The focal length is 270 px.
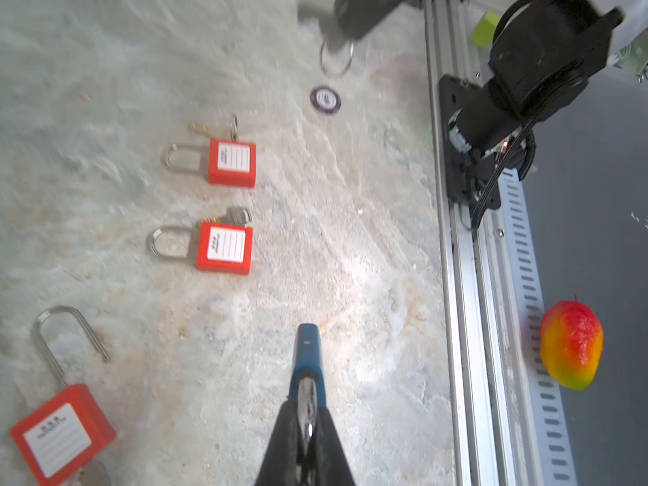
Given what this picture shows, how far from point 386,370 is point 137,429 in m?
0.213

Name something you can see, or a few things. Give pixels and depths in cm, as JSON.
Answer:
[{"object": "blue padlock", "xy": [306, 349], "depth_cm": 10.8}, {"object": "bench", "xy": [365, 273], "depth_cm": 29.1}]

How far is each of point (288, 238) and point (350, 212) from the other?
0.079 m

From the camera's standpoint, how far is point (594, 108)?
1.777 ft

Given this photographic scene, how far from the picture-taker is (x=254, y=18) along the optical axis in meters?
0.371

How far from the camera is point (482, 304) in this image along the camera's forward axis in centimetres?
32.6

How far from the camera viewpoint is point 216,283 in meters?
0.238

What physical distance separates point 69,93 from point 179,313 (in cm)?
23.9

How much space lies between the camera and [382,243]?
12.24 inches

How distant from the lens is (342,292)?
0.902ft

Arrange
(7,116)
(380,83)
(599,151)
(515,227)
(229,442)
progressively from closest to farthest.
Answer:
(229,442)
(7,116)
(515,227)
(380,83)
(599,151)

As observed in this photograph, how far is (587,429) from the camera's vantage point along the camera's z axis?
12.03 inches

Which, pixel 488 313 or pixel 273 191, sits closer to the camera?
pixel 273 191

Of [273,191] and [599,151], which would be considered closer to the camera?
[273,191]

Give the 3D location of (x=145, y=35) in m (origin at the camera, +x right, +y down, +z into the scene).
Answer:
(-0.207, -0.223, 0.307)

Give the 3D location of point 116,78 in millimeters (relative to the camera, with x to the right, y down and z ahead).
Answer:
(-221, -163, 277)

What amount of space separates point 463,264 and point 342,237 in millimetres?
151

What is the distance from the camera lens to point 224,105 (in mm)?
308
